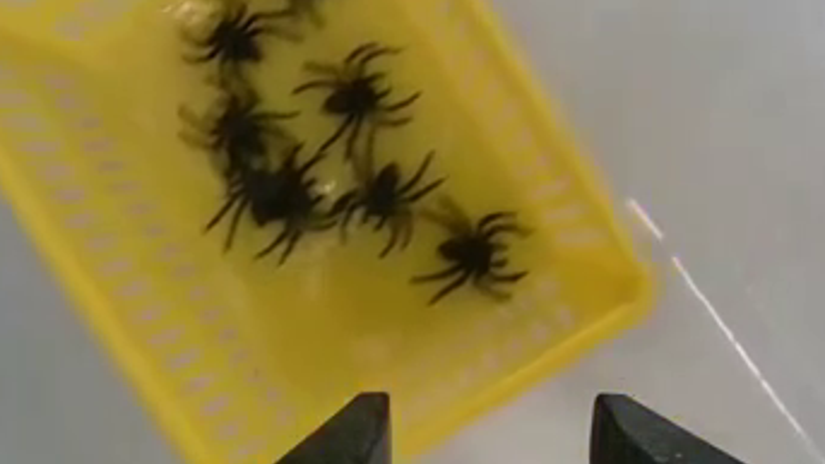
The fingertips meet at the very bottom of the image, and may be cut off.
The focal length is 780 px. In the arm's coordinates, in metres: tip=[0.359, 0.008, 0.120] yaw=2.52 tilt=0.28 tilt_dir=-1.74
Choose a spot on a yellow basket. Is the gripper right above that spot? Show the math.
Yellow basket: at (251, 337)
Spot straight below the gripper: (521, 353)
Gap right in the image ≈ -0.077 m
Gap up in the image ≈ -0.004 m
Image right, in the arm's axes = (cos(yaw), sin(yaw)) = (cos(2.52), sin(2.52)) = (-0.813, 0.582)
Image up, in the arm's axes = (-sin(yaw), cos(yaw)) = (-0.582, -0.813)
Move = gap right × image right + gap up × image up = -0.077 × (-0.813, 0.582) + (-0.004) × (-0.582, -0.813) = (0.065, -0.042) m
Goal = tip + move = (0.359, 0.008) + (0.065, -0.042) = (0.424, -0.034) m
Distance to move = √(0.065² + (-0.042)²) = 0.077 m
Lined up (within 0.02 m)? 0.077 ≥ 0.02, so no
